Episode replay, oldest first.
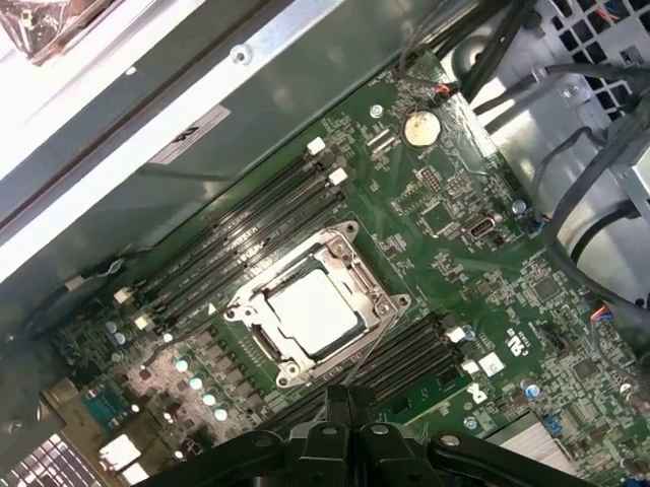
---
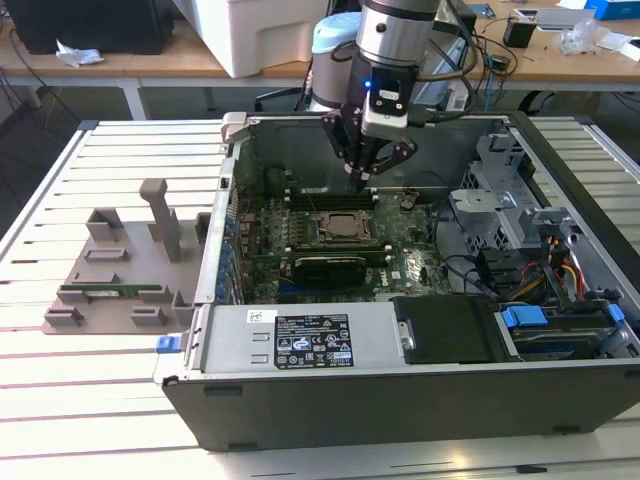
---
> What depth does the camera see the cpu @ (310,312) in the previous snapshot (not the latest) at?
24.9 centimetres
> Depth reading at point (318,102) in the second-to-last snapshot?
21.3 centimetres
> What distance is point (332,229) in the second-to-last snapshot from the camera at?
24.3 centimetres
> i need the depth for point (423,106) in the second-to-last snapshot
23.3 centimetres
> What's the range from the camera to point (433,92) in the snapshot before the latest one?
23.2 centimetres
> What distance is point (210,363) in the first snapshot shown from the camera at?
26.7 centimetres
